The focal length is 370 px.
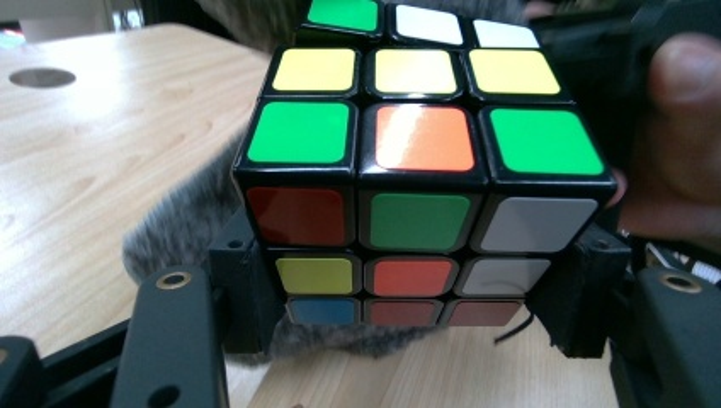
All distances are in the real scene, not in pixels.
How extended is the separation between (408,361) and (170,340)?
0.531ft

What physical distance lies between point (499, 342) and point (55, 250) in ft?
0.837

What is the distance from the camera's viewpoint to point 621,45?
0.111 metres

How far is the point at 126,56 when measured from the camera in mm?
427

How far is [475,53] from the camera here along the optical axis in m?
0.069

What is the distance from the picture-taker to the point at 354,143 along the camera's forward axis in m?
0.054

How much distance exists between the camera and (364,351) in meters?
0.193

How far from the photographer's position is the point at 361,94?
0.062m

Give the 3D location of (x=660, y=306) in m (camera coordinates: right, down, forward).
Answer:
(0.040, 0.014, 0.049)

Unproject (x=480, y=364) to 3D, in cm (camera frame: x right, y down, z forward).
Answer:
(6.5, 8.7, 20.0)

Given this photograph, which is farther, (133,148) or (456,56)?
(133,148)

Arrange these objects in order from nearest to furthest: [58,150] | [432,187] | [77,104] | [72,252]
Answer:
[432,187]
[72,252]
[58,150]
[77,104]

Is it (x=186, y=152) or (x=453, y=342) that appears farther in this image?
(x=186, y=152)

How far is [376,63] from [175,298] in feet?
0.179

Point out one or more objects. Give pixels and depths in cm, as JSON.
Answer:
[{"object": "cube", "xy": [415, 186], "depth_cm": 5.2}]

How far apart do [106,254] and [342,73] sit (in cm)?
20.7

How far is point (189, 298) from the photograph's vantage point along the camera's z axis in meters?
0.065

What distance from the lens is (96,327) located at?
173 mm
